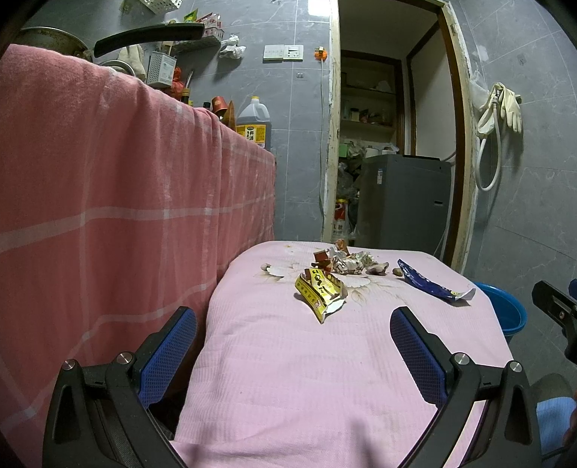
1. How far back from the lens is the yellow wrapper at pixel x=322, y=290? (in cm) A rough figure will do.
roughly 29 centimeters
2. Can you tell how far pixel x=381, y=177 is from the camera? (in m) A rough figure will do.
roughly 1.28 meters
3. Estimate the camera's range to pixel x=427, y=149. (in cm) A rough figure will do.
roughly 156 centimeters
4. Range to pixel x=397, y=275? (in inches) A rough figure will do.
roughly 15 inches
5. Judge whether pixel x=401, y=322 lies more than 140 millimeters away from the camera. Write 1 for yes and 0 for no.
0
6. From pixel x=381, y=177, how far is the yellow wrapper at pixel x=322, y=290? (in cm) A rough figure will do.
roughly 119 centimeters
